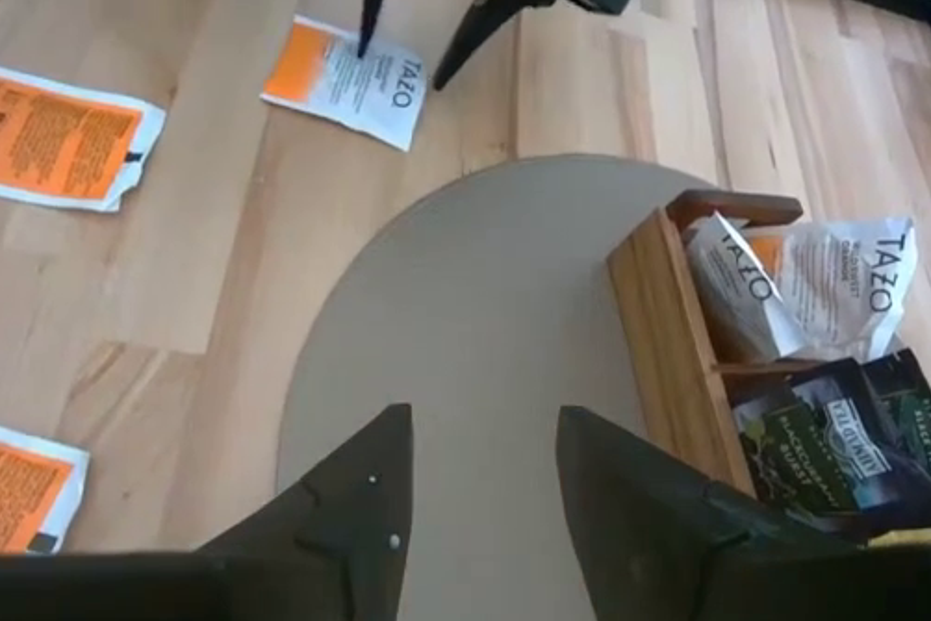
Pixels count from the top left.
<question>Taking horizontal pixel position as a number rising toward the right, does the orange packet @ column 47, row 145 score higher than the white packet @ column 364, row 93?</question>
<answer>no</answer>
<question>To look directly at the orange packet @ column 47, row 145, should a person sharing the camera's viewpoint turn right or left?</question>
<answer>left</answer>
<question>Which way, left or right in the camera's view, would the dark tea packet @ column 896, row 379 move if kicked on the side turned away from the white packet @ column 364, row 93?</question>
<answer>left</answer>
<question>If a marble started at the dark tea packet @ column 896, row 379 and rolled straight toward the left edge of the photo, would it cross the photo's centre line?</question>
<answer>yes</answer>
